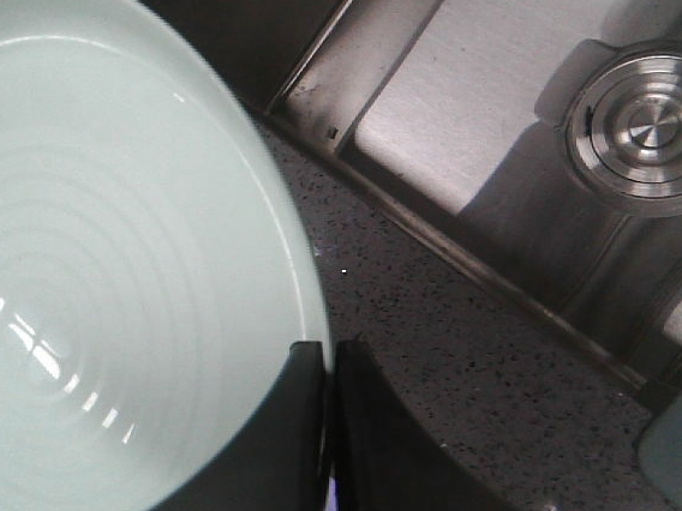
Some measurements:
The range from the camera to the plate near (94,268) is 15 cm.
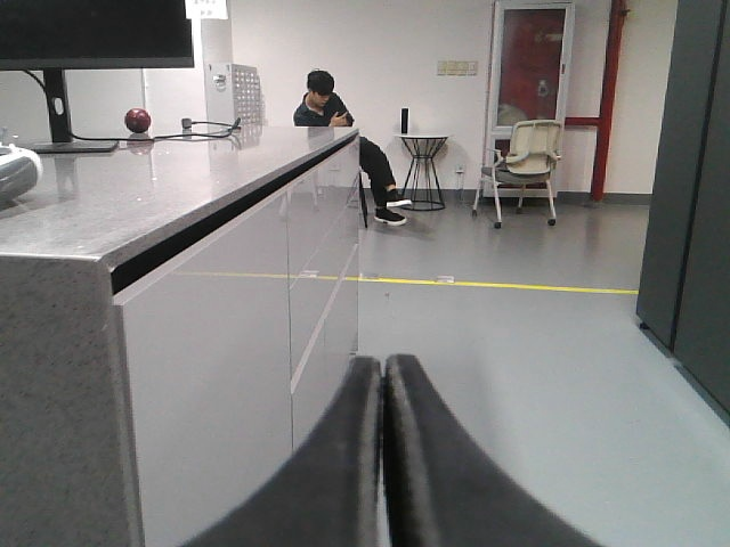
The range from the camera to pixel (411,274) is 356 cm.
